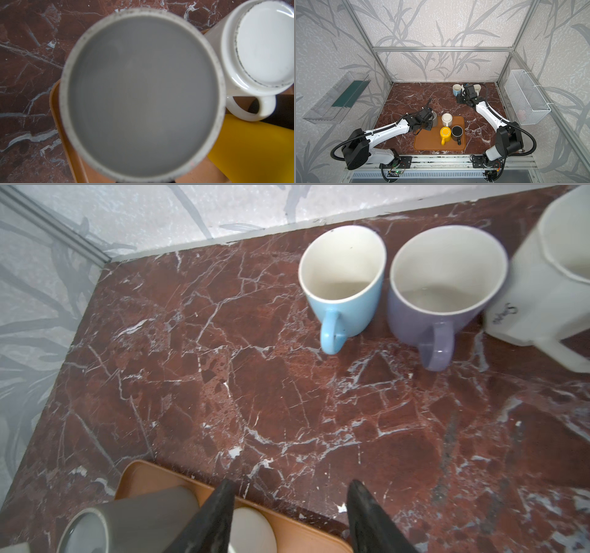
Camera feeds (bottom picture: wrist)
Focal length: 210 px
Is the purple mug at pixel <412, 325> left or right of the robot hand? right
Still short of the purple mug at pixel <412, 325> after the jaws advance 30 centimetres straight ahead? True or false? false
